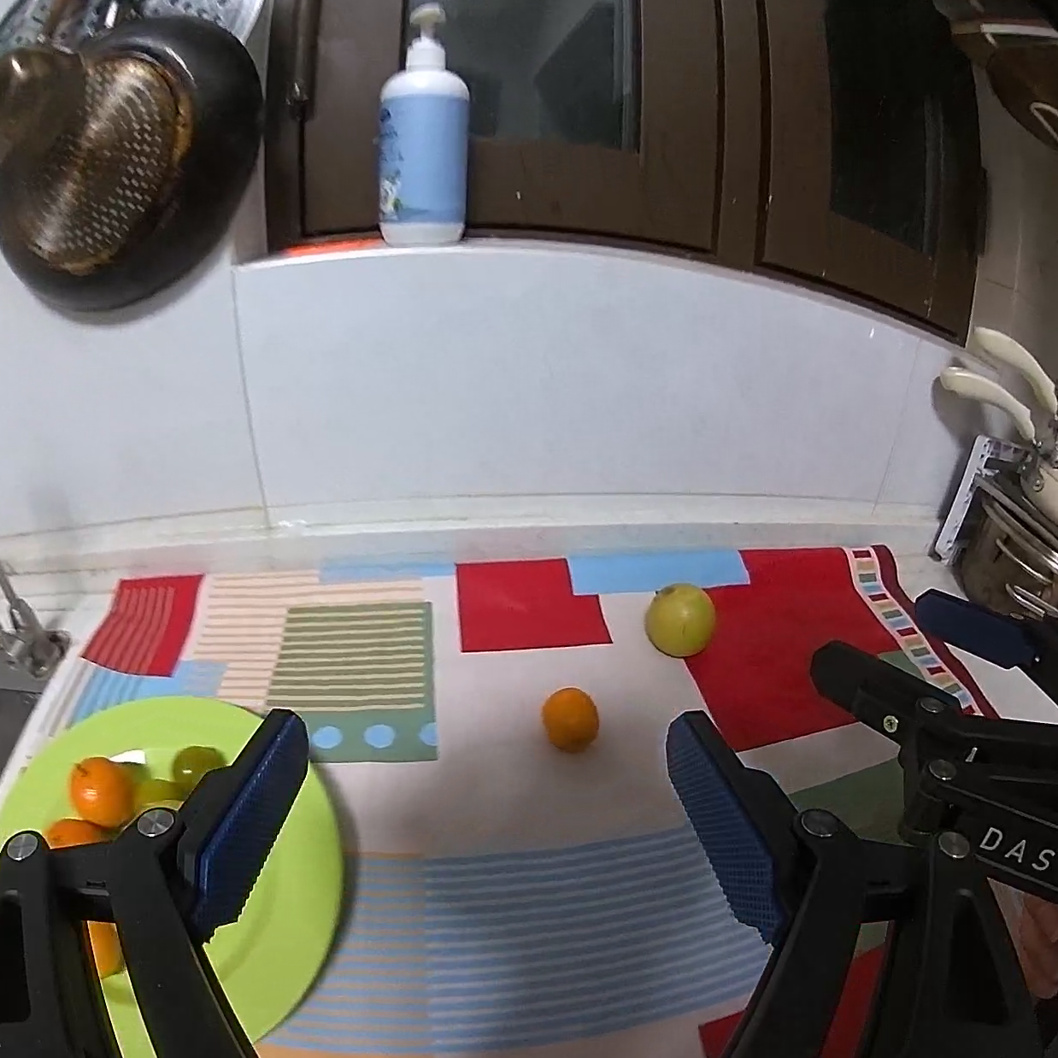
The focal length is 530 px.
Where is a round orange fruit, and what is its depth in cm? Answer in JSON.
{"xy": [101, 787], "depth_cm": 20.1}
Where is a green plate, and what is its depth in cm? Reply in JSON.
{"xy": [267, 957], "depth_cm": 16.6}
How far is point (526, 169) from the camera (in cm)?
31.2
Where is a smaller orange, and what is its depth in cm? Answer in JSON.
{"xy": [567, 714], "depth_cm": 27.8}
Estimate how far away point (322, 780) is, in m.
0.260
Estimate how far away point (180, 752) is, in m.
0.234
